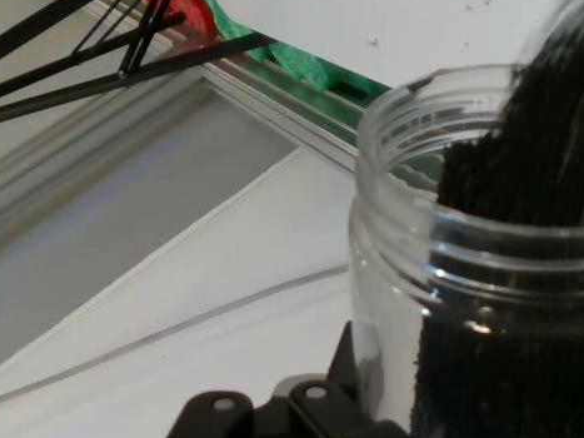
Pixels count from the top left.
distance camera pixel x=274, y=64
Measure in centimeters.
97.7 cm.
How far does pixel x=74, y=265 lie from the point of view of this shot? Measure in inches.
Around 36.7 in.
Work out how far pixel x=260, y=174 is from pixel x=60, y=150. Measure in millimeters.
Approximately 316 mm.
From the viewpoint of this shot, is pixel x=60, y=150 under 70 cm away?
No
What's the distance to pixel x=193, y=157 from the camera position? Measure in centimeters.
101.8 cm or so.
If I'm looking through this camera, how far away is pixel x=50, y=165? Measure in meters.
Depth: 1.068 m.
